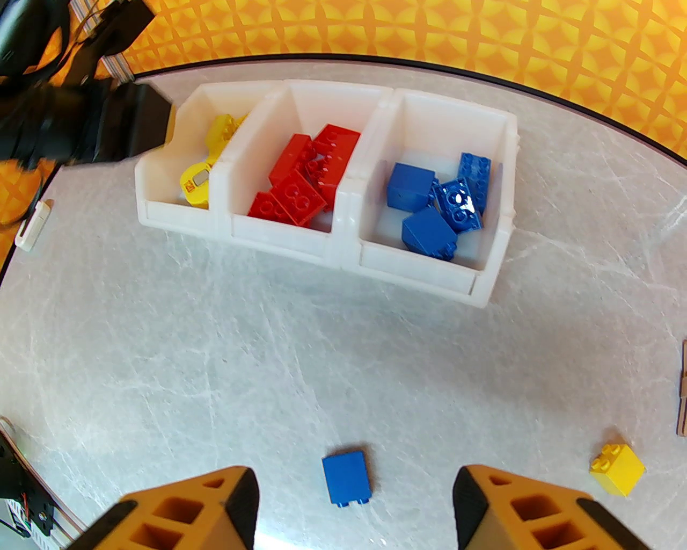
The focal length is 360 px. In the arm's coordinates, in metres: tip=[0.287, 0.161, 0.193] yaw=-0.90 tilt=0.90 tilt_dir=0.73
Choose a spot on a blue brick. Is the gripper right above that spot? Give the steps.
Blue brick: pixel (346, 476)
Spot straight below the gripper: (370, 456)
Offset right in the picture: about -0.017 m
Offset up in the picture: about -0.016 m
Picture right, in the arm's axes = (cos(yaw), sin(yaw)) = (cos(-0.90), sin(-0.90)) = (0.622, -0.783)
Picture up, in the arm's axes = (-sin(yaw), cos(yaw)) = (0.783, 0.622)
Move = offset right * picture right + offset up * picture up = -0.017 * (0.622, -0.783) + (-0.016) * (0.783, 0.622) = (-0.023, 0.003) m
New position = tip + move = (0.287, 0.161) + (-0.023, 0.003) = (0.264, 0.164) m
Length of the move = sqrt((-0.023)^2 + 0.003^2) = 0.023 m
Lined up (within 0.02 m)? 0.023 >= 0.02, so no
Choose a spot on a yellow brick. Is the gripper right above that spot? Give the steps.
Yellow brick: pixel (616, 468)
Spot straight below the gripper: (370, 456)
Offset right in the picture: about 0.203 m
Offset up in the picture: about -0.041 m
Picture right, in the arm's axes = (cos(yaw), sin(yaw)) = (cos(-0.90), sin(-0.90)) = (0.622, -0.783)
Picture up, in the arm's axes = (-sin(yaw), cos(yaw)) = (0.783, 0.622)
Move = offset right * picture right + offset up * picture up = 0.203 * (0.622, -0.783) + (-0.041) * (0.783, 0.622) = (0.094, -0.184) m
New position = tip + move = (0.287, 0.161) + (0.094, -0.184) = (0.381, -0.023) m
Length of the move = sqrt(0.094^2 + (-0.184)^2) = 0.207 m
Lined up (within 0.02 m)? 0.207 >= 0.02, so no
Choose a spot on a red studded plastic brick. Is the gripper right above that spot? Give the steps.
Red studded plastic brick: pixel (294, 193)
Spot straight below the gripper: (370, 456)
Offset right in the picture: about -0.060 m
Offset up in the picture: about 0.217 m
Picture right, in the arm's axes = (cos(yaw), sin(yaw)) = (cos(-0.90), sin(-0.90)) = (0.622, -0.783)
Picture up, in the arm's axes = (-sin(yaw), cos(yaw)) = (0.783, 0.622)
Move = offset right * picture right + offset up * picture up = -0.060 * (0.622, -0.783) + 0.217 * (0.783, 0.622) = (0.133, 0.182) m
New position = tip + move = (0.287, 0.161) + (0.133, 0.182) = (0.420, 0.343) m
Length of the move = sqrt(0.133^2 + 0.182^2) = 0.225 m
Lined up (within 0.02 m)? 0.225 >= 0.02, so no
